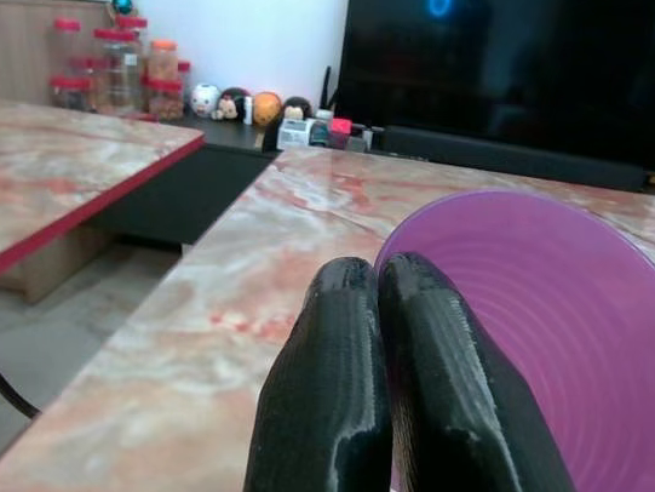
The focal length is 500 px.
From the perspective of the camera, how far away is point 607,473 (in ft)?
0.364

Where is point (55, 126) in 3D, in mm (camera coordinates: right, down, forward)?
(-474, -207, 855)

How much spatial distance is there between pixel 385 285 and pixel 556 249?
60mm

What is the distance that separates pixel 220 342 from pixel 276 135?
1.146 meters

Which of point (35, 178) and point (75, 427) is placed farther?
point (35, 178)

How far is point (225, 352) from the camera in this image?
1.140 ft

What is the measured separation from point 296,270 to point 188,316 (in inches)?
4.65

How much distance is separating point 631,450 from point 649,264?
0.139 feet

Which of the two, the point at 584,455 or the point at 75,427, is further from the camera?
the point at 75,427

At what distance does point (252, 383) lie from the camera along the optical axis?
32.2cm

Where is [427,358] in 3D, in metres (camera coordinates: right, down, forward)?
(0.013, 0.015, 0.065)

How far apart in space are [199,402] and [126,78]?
142.5 cm

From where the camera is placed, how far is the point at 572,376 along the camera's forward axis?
12.9 cm

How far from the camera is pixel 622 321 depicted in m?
0.119

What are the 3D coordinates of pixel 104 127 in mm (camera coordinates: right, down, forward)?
(-399, -211, 878)

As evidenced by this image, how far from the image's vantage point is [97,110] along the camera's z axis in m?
1.539

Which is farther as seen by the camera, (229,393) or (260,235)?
(260,235)

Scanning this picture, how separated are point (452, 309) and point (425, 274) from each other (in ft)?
0.047

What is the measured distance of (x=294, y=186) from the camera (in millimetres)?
688

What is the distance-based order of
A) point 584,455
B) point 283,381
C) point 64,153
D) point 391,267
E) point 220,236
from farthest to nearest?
point 64,153
point 220,236
point 584,455
point 391,267
point 283,381

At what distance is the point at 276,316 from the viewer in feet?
1.290

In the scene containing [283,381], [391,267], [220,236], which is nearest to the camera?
[283,381]

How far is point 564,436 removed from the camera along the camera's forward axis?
0.126m
